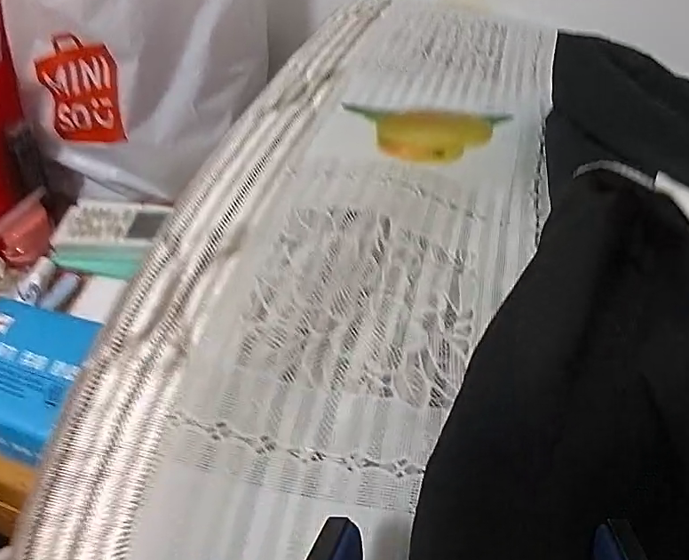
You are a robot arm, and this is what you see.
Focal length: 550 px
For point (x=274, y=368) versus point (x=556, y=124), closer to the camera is point (x=274, y=368).
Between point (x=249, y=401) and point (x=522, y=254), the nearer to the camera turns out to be point (x=249, y=401).
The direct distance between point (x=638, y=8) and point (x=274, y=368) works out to 15.9 inches.
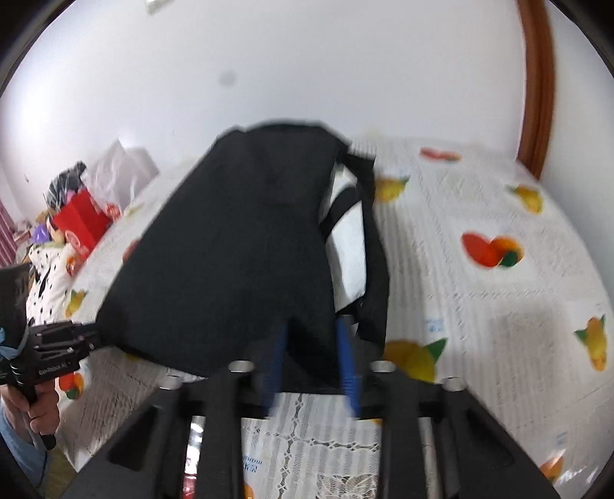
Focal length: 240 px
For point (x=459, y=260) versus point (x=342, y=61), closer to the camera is point (x=459, y=260).
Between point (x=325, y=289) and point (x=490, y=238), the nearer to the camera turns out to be point (x=325, y=289).
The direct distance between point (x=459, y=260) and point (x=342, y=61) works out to 15.6 inches.
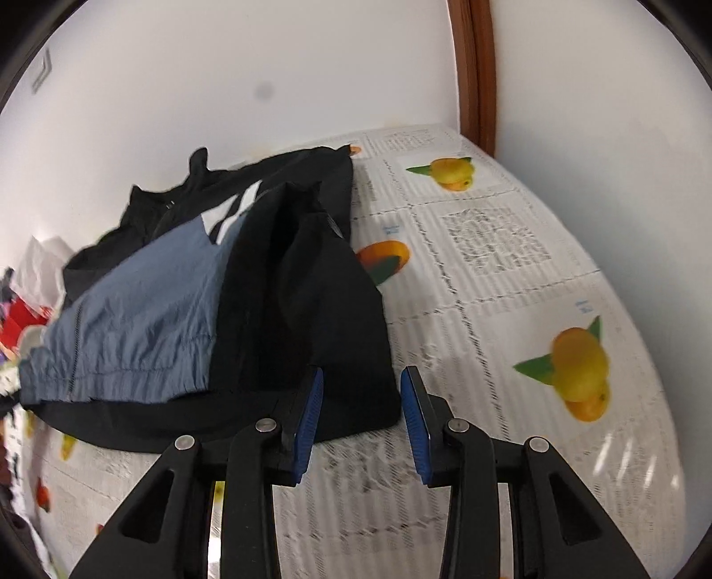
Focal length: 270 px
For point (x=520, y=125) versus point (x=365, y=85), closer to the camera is point (x=520, y=125).
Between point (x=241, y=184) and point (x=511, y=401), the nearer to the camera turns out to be point (x=511, y=401).
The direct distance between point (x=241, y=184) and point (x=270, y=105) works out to 7.1 inches.
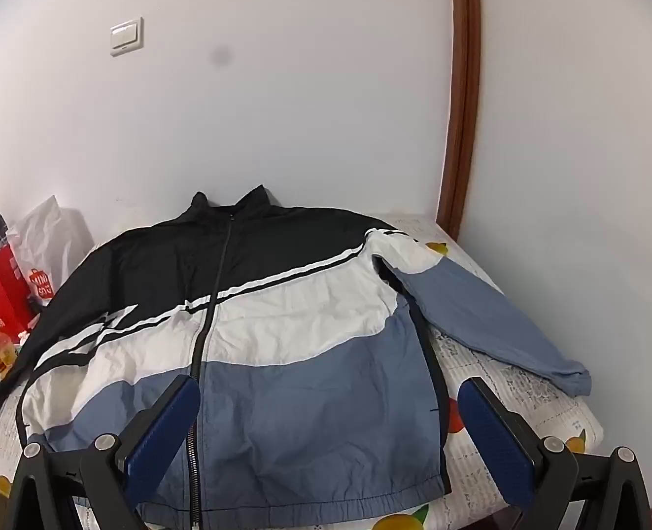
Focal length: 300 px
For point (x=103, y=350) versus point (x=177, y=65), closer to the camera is point (x=103, y=350).
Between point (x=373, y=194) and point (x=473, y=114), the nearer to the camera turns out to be point (x=473, y=114).
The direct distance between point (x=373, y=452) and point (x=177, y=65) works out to 31.5 inches.
